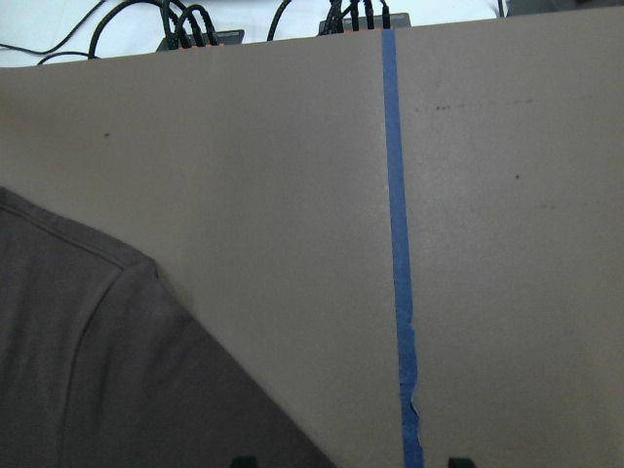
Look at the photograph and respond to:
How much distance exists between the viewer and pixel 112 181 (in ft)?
1.08

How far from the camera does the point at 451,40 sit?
337 mm

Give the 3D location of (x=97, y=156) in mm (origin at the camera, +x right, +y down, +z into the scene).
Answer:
(-163, -57, 339)

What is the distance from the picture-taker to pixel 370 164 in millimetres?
305

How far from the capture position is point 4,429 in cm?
26.7

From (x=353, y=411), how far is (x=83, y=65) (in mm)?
348

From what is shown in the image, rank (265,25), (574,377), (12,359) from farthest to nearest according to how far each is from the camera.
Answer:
(265,25) → (12,359) → (574,377)

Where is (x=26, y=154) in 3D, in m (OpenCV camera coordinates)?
(-0.223, -0.061, 0.350)

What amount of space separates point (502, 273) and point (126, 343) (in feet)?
0.76

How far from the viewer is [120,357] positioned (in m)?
0.28

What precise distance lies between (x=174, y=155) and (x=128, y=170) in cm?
3.5

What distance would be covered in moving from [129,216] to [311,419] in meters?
0.18

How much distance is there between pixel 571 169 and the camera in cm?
28.5

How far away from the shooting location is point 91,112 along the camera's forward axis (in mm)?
358

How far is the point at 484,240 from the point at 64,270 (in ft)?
0.90

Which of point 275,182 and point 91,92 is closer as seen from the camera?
point 275,182

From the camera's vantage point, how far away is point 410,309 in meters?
0.26

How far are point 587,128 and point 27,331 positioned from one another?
38.7 centimetres

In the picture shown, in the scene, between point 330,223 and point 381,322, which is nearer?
point 381,322

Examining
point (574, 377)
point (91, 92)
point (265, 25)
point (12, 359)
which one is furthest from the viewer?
point (265, 25)

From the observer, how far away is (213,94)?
34.8 cm

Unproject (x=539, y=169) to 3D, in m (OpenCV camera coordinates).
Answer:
(0.144, -0.040, 0.288)

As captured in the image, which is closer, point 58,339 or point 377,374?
point 377,374
